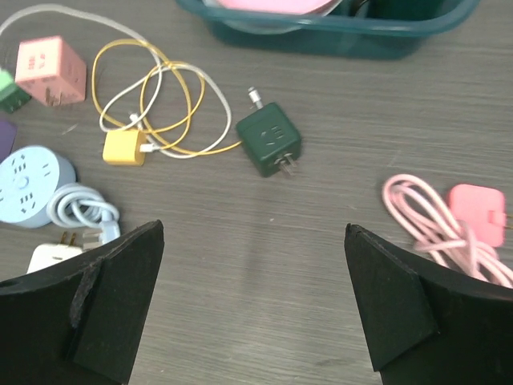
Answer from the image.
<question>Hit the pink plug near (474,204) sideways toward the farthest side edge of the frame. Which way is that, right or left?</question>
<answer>Left.</answer>
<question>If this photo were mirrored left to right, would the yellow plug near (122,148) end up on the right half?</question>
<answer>Yes.</answer>
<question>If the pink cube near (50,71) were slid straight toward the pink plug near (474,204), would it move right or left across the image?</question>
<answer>Right.</answer>
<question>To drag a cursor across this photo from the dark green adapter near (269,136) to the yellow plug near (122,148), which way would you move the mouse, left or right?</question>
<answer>Left.</answer>
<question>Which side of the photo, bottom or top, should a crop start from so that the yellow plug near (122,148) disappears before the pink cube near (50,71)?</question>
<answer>Bottom.</answer>
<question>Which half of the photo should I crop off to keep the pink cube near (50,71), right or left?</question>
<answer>Right.</answer>
